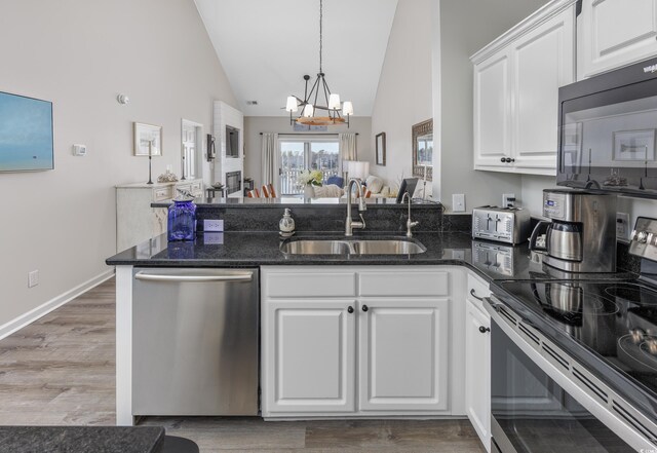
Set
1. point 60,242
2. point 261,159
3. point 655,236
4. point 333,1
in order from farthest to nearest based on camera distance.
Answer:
1. point 261,159
2. point 333,1
3. point 60,242
4. point 655,236

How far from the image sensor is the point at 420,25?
22.2 ft

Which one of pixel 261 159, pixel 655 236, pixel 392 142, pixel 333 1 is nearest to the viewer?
pixel 655 236

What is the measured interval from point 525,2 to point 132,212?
14.3 ft

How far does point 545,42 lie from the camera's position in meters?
2.04

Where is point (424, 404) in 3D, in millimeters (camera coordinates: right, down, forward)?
(442, 819, 2273)

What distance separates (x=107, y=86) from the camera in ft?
17.2

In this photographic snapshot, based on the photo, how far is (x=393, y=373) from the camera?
7.36ft

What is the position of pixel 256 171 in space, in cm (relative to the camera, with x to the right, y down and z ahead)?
(-179, -137, 1220)

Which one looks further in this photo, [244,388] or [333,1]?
[333,1]

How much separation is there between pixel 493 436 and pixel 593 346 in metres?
0.75

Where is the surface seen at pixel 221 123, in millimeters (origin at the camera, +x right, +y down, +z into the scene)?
(-2100, -2010, 9656)

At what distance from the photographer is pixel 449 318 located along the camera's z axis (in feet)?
7.34

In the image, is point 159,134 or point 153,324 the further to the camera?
point 159,134

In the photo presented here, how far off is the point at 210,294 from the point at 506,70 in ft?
5.79

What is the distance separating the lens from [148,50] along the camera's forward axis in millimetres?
6328

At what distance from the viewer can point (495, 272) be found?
1.95 meters

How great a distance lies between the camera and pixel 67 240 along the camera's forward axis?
448cm

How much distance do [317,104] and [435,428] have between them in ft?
32.2

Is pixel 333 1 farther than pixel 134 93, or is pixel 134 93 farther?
pixel 333 1

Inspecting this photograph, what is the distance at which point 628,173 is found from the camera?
1.47 metres

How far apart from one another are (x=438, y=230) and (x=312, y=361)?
1185 millimetres

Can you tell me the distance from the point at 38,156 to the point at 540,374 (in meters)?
4.01
